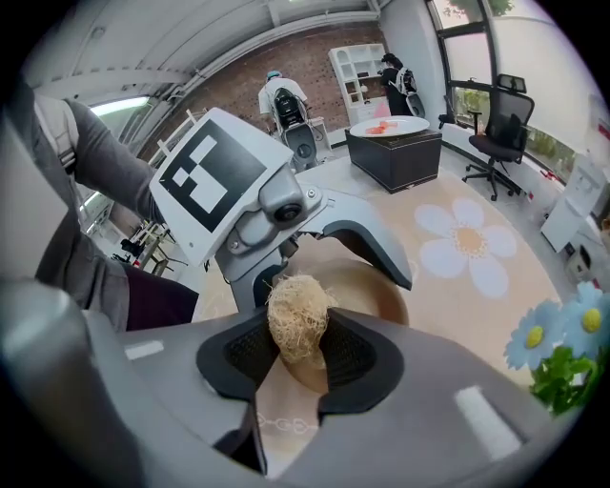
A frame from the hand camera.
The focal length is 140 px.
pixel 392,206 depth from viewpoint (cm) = 23.0
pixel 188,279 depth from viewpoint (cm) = 182.5
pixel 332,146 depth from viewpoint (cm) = 269.4
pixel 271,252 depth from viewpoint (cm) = 10.9
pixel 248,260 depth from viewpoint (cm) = 10.9
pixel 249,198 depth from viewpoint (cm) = 8.3
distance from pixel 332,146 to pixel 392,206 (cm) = 312.9
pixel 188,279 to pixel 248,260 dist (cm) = 253.9
